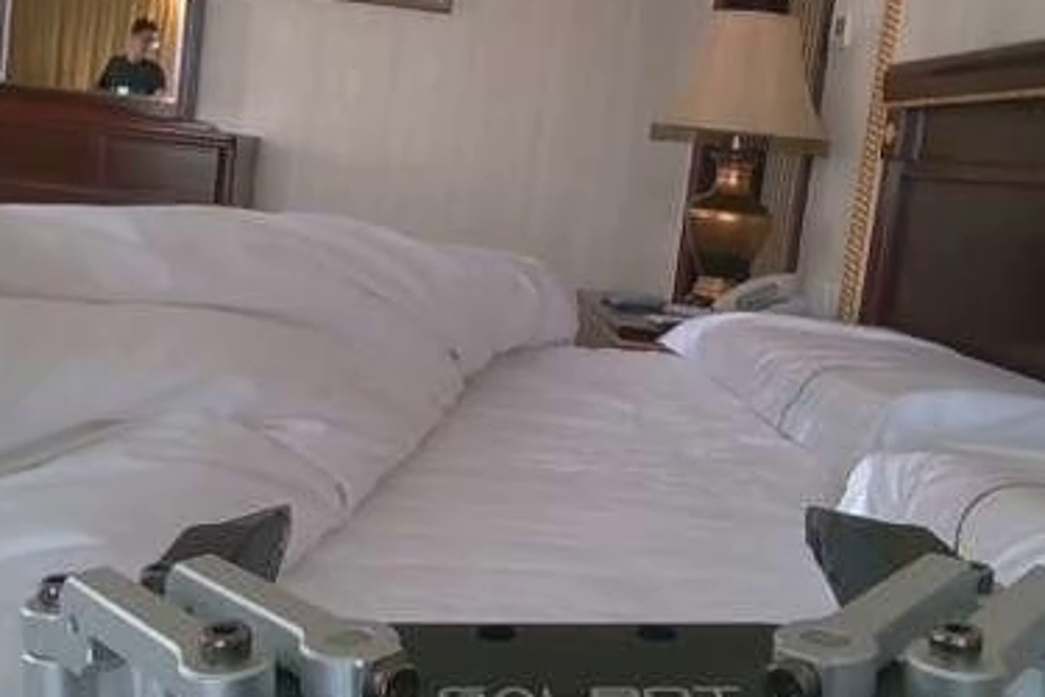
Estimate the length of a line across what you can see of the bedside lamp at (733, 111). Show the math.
Physical span ≈ 57.3 cm
Edge pixels: (713, 16), (762, 248)
Span in pixels = √((762 − 713)² + (248 − 16)²) = 237 px
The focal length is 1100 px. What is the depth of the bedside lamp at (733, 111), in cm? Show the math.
Depth = focal length × physical span ÷ span in pixels = 1100 × 57.3 ÷ 237 = 265.9 cm
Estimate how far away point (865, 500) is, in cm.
109.9
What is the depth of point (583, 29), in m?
3.849
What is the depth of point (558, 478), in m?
1.191
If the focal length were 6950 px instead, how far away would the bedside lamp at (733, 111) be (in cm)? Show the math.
Depth = focal length × physical span ÷ span in pixels = 6950 × 57.3 ÷ 237 = 1680.3 cm
